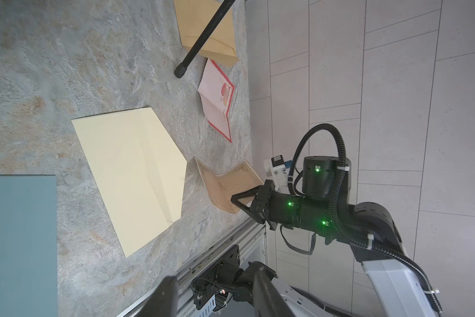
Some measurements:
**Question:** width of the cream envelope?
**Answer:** 17 cm

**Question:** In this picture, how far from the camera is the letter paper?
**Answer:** 52 cm

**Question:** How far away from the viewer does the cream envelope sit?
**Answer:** 33 cm

